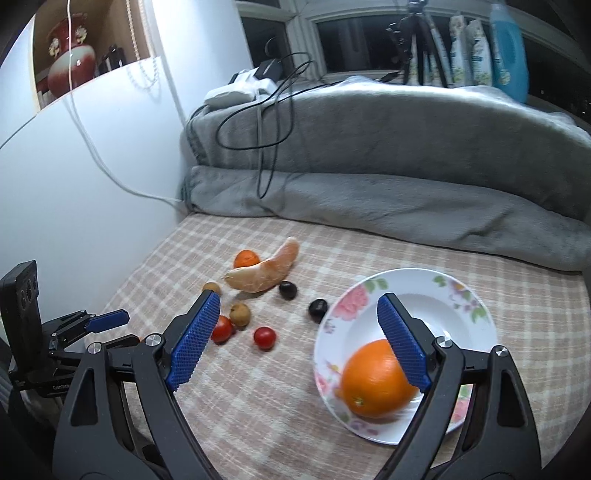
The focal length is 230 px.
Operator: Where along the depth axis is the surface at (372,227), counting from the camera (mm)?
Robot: Around 315 mm.
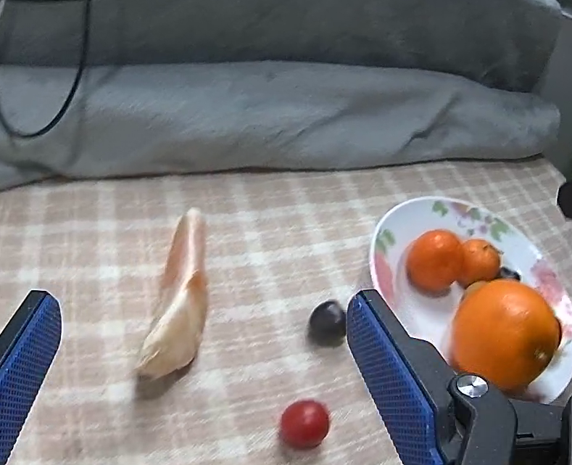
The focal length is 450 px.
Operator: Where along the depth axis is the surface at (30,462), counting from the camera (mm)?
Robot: Around 161 mm.
